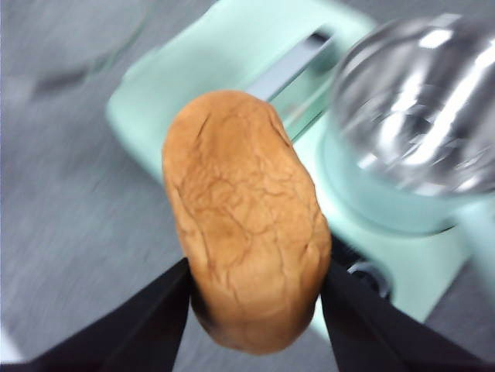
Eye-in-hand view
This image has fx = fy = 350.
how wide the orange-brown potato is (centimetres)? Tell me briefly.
It's about 4.5 cm across.
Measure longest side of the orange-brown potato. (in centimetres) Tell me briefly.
Somewhere around 8.7 cm.
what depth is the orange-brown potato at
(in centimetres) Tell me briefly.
It's 10.5 cm away.
